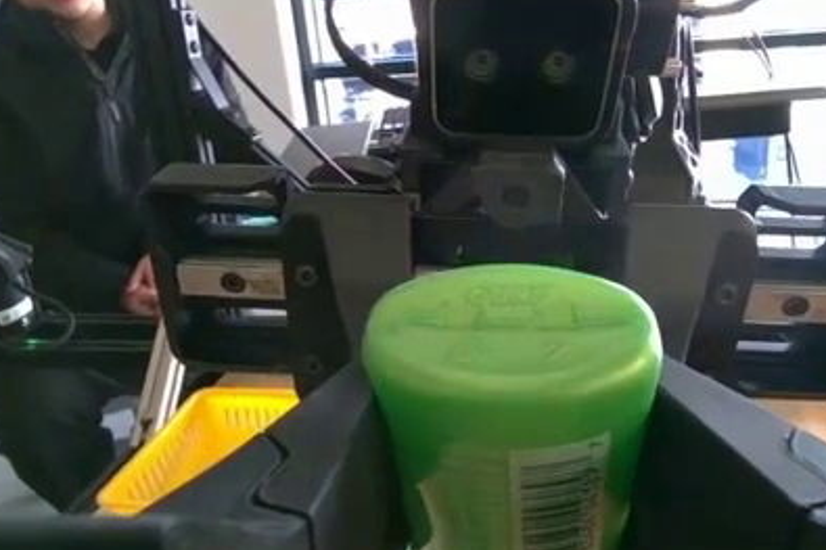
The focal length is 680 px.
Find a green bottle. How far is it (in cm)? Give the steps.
Location: (513, 350)
Edge pixels: (394, 447), (638, 447)
Apparent span = 638 − 394 = 244 px
Real span ≈ 3.0 cm
Depth = focal length × real span / apparent span = 680 × 3.0 / 244 = 8.4 cm
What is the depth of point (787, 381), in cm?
17.7
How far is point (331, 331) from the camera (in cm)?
16.4
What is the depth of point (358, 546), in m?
0.07
